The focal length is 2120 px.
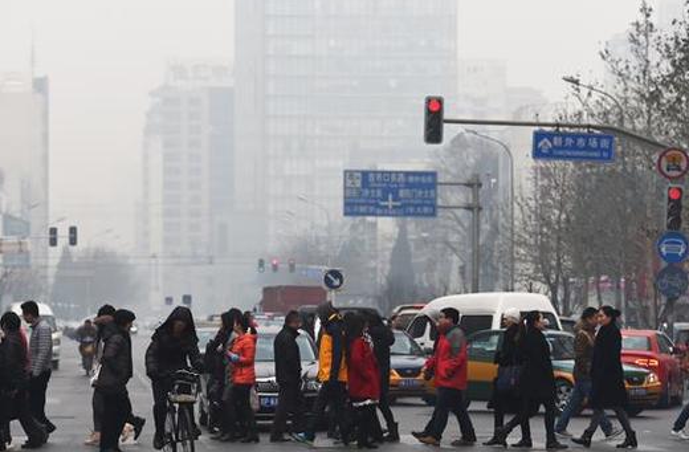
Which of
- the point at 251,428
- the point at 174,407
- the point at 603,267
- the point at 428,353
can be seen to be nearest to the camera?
the point at 174,407

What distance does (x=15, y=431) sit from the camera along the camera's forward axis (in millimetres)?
27779

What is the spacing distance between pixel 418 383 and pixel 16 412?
13058mm

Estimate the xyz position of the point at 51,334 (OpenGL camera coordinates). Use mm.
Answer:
(-3381, -1252, -24441)

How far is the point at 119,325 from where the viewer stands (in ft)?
73.6

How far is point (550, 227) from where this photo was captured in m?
73.9

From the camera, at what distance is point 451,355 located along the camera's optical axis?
2413 centimetres

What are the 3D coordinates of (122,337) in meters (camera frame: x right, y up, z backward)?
(-2.34, -1.18, -22.40)

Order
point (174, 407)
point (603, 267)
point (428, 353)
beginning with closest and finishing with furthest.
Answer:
1. point (174, 407)
2. point (428, 353)
3. point (603, 267)

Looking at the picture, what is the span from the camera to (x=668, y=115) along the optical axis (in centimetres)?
4681

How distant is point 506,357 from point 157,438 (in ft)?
15.2

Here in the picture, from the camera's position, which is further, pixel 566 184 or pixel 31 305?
pixel 566 184

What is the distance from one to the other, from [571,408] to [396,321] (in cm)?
2153

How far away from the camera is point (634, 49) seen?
207ft

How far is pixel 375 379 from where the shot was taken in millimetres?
24091

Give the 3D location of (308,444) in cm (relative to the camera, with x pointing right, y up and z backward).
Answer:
(-42, -252, -2443)

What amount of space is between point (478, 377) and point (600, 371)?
9417 mm

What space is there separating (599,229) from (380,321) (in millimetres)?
43525

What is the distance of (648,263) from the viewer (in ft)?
212

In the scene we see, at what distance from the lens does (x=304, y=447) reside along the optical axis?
79.1ft

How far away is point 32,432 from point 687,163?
645 inches

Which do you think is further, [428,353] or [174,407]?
[428,353]

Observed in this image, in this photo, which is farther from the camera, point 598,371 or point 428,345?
point 428,345
